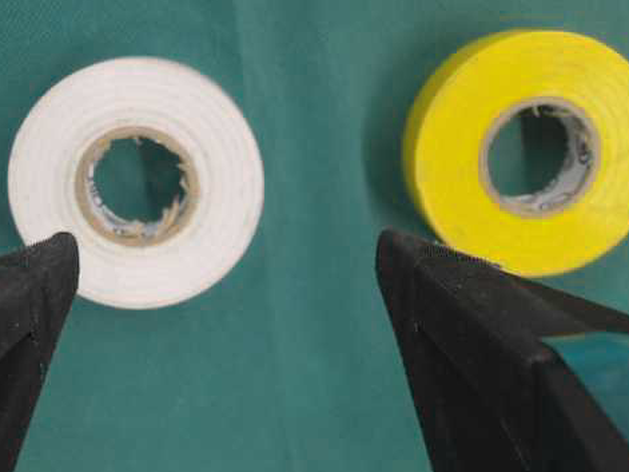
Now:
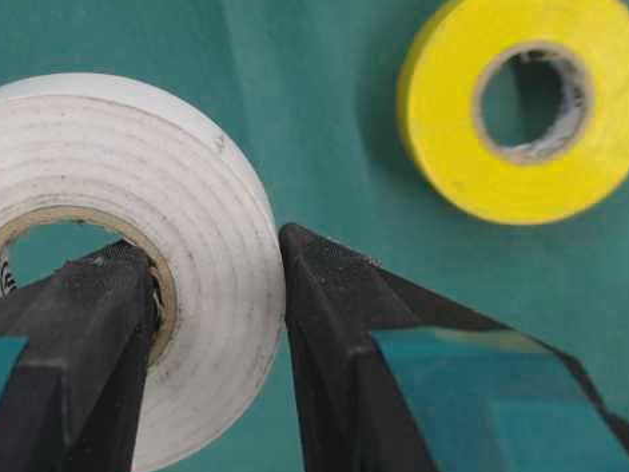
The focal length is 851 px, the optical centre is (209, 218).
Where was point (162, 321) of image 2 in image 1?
moved
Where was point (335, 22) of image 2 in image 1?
[349, 59]
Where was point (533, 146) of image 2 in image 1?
[534, 198]
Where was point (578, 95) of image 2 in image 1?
[584, 152]
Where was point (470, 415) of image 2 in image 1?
on the gripper
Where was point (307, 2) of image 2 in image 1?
[322, 37]
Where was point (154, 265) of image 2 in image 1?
moved
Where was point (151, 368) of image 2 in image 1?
moved
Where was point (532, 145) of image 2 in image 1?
[533, 197]
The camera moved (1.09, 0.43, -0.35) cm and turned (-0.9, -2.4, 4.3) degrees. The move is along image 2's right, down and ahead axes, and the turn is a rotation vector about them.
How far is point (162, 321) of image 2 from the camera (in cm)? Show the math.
In image 1: it moved, so can't triangulate
Depth ~ 14.0 cm
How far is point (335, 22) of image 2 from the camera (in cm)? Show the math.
In image 1: (349, 59)
Lens distortion: small
Without the rotation = (349, 59) rotated by (0.9, 2.4, -4.3) degrees = (373, 32)
Shift in x = 373 - 335 = 38 px
Pixels from centre = 373 - 209 = 164 px
Depth = (focal length * move right - pixels from centre * move ahead) / shift = (851 * 1.09 - 164 * (-0.35)) / 38 = (927.59 - (-57.4)) / 38 = 984.99 / 38 = 25.9 cm
